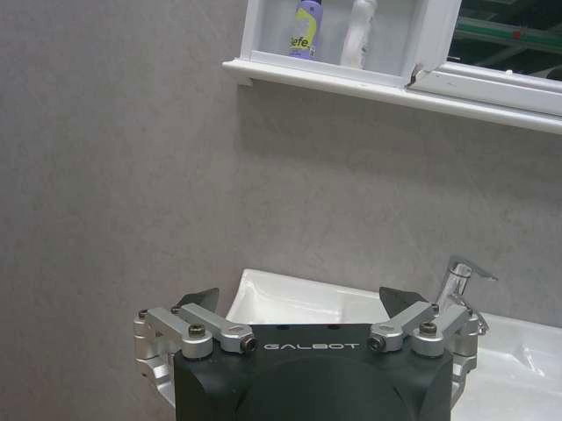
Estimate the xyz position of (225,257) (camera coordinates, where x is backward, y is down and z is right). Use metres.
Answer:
(-0.733, 0.091, -0.122)

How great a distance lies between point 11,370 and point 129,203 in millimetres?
528

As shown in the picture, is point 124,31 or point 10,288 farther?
point 10,288

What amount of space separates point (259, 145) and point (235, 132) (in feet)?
0.174

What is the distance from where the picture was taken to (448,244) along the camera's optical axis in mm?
699

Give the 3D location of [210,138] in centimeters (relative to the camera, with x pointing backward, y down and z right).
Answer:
(-68.9, -15.3, -14.5)

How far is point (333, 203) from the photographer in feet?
2.287

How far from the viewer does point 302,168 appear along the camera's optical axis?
688mm

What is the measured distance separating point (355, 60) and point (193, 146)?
0.345m

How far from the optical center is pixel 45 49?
0.679 meters

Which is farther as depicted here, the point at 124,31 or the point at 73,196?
the point at 73,196

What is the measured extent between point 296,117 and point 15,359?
0.866 m

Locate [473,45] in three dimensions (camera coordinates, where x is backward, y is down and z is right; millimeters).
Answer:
(-568, -282, 317)

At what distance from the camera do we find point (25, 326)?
797 mm

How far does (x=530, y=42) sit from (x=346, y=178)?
37.4cm

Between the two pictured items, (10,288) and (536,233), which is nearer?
(536,233)

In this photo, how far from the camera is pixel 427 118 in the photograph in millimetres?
656

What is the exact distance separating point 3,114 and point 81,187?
0.707 ft

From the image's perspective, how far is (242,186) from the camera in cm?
70.3

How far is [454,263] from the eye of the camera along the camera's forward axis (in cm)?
61.7

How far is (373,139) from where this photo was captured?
66.9cm
